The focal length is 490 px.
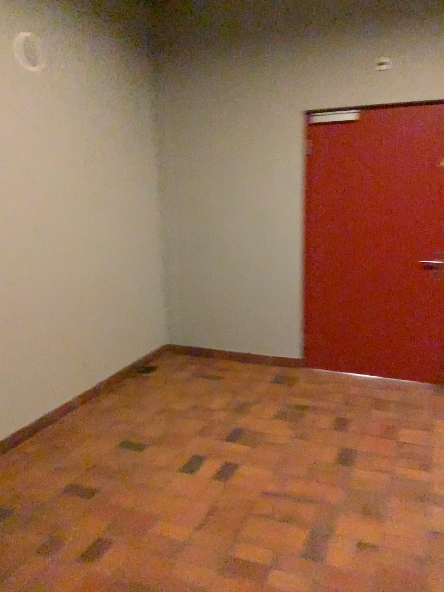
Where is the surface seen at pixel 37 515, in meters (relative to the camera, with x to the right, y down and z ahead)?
(-0.92, 1.13, 2.46)

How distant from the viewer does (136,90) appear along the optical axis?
4.18 metres

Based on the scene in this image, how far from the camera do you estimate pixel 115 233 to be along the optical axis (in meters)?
3.99

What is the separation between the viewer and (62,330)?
3506 millimetres

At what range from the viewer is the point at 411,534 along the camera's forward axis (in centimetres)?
230

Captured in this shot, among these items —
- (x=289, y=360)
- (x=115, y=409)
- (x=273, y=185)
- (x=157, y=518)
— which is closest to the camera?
(x=157, y=518)

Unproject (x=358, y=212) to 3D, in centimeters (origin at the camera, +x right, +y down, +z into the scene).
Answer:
(111, -62, 398)

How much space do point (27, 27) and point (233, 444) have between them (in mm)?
2906

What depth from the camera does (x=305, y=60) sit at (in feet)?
12.7

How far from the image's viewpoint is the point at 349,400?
3.72 meters

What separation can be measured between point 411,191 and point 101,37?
259 centimetres

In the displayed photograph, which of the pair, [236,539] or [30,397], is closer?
[236,539]

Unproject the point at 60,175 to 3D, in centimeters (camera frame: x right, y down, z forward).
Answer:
(-110, -77, 335)

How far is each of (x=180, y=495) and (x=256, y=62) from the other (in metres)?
3.30

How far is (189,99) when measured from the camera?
4.29 meters

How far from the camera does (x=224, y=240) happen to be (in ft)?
14.7

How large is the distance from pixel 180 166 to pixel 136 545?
3.16 m

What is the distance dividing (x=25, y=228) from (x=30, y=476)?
1484mm

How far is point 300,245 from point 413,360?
1.34 metres

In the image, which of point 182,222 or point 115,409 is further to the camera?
point 182,222

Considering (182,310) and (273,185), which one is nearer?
(273,185)

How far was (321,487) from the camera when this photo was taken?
8.65ft

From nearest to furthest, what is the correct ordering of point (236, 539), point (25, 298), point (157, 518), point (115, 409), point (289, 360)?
point (236, 539)
point (157, 518)
point (25, 298)
point (115, 409)
point (289, 360)
